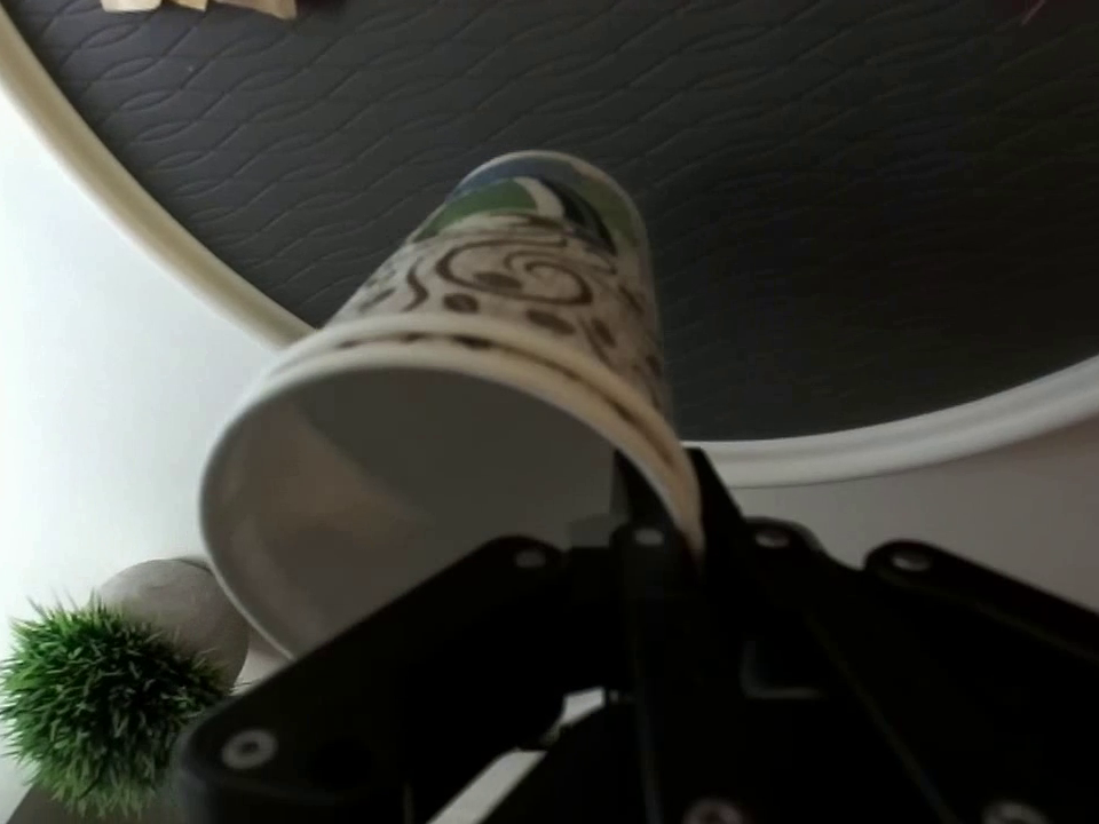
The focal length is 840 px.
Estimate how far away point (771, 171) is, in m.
0.247
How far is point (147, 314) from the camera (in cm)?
34.8
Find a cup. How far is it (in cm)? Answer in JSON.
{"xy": [369, 482], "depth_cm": 18.8}
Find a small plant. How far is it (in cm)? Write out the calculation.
Pixel: (100, 690)
Edges: (33, 782), (143, 624)
Apparent size = √((143 - 33)² + (782 - 624)²) = 193 px
Actual size ≈ 9.1 cm
Distance = focal length · actual size / apparent size = 840 · 9.1 / 193 = 39.6 cm
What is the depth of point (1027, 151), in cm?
22.8
